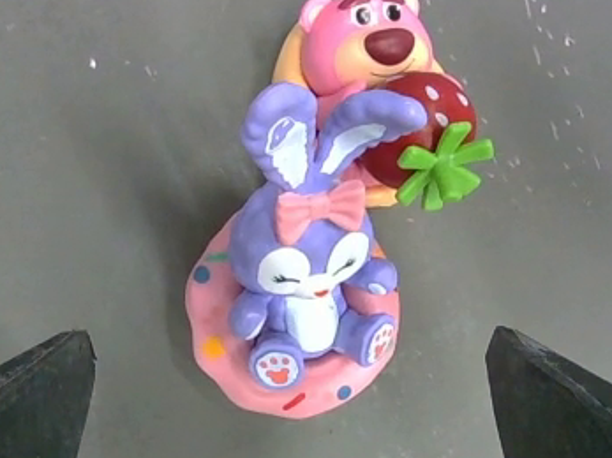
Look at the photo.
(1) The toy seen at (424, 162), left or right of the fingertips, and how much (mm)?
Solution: Right: 33 millimetres.
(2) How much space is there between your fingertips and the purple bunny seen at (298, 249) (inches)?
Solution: Approx. 1.0 inches.
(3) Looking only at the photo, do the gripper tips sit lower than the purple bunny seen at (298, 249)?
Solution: Yes.
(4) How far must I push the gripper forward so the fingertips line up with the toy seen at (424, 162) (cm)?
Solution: Approx. 4.3 centimetres.
